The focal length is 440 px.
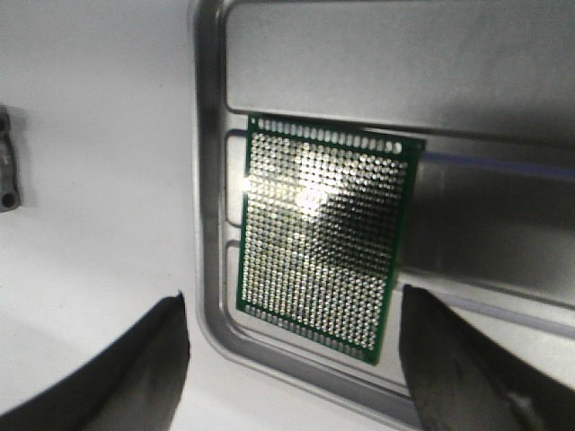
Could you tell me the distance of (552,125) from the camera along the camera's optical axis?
0.114 meters

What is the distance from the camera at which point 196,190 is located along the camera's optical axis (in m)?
0.171

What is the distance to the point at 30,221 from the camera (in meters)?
0.245

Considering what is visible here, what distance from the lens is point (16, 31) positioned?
0.693 ft

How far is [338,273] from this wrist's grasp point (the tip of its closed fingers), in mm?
42

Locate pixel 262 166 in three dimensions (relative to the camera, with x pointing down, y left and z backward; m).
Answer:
(-0.014, 0.008, -0.159)

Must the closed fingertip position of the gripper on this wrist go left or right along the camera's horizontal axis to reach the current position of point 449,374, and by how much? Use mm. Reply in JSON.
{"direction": "right", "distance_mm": 29}

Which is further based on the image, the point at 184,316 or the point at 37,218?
the point at 37,218

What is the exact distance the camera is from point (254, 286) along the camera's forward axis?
174 mm

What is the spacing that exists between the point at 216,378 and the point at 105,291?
0.244ft

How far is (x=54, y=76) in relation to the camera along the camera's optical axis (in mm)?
206

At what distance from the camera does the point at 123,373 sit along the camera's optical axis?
0.258 feet

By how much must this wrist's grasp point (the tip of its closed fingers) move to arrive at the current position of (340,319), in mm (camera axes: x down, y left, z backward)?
(9, -17, -42)

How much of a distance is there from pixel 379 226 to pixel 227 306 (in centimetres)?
7.8

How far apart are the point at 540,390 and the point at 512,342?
0.070 metres

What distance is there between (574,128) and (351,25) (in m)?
0.066

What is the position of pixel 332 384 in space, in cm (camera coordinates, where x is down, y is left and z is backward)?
(6.7, -1.8, -16.6)

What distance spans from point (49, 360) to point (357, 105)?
24.8 cm

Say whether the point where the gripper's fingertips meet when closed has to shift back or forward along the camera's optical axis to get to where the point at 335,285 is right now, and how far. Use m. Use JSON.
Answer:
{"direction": "forward", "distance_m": 0.039}

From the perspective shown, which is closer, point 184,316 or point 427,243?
point 184,316

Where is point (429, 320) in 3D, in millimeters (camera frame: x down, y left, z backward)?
(24, -31, -95)

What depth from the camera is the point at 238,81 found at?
15.6 centimetres

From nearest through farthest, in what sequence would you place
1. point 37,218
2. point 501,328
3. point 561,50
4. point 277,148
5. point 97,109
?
1. point 561,50
2. point 501,328
3. point 277,148
4. point 97,109
5. point 37,218

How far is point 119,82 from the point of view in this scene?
0.187 meters

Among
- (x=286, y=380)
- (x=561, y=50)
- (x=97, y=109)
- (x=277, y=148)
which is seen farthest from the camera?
(x=97, y=109)

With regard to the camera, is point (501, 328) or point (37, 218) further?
point (37, 218)

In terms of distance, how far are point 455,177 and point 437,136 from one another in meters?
0.013
